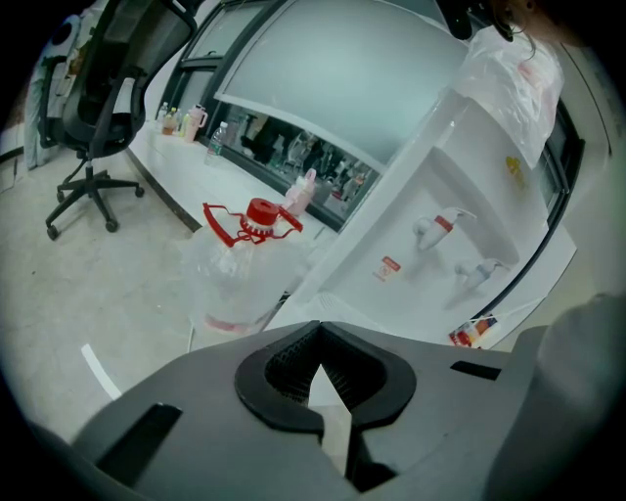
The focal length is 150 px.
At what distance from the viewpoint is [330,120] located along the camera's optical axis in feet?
2.109

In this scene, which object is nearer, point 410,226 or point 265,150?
point 410,226

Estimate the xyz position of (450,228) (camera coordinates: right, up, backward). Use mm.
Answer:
(162, 25, -142)

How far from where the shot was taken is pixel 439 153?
0.127m

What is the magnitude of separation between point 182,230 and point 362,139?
43.71 inches

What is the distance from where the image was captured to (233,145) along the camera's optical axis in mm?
929

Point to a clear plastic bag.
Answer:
(508, 69)

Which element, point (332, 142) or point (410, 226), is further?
point (332, 142)

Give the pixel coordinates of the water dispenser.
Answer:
[430, 186]

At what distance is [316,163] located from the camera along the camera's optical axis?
84.1 cm

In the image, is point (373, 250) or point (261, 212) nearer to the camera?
point (373, 250)

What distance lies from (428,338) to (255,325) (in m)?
0.446

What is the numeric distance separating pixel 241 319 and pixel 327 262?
268 millimetres

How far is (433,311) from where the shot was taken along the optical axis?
23.3cm

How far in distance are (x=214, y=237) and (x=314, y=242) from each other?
38.9 cm

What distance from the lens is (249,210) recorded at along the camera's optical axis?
26.7 centimetres

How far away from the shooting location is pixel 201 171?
0.571 m

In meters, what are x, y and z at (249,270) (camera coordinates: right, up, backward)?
(-0.129, -0.042, -0.271)

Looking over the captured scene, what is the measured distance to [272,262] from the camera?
0.302 m
